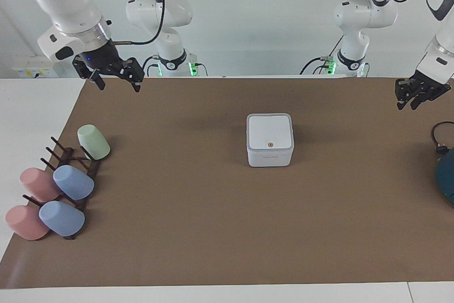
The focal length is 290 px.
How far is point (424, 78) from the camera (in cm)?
66.5
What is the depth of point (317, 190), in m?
0.948
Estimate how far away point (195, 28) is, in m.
1.746
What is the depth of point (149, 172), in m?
0.974
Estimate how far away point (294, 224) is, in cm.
88.1
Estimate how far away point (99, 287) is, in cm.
77.3
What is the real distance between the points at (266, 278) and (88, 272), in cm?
48.8
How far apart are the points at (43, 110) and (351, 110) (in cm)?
120.4
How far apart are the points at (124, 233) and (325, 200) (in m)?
0.623
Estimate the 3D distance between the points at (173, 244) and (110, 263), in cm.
17.4
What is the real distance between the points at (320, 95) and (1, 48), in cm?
195.7
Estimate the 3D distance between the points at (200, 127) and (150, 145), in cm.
19.0
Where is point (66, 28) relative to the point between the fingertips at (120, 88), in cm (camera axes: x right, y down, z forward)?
0.6, -7.6, -21.4
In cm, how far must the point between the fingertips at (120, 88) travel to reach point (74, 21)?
23.9
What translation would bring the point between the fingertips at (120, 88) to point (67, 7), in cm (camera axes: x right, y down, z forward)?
3.2, -10.1, -24.7
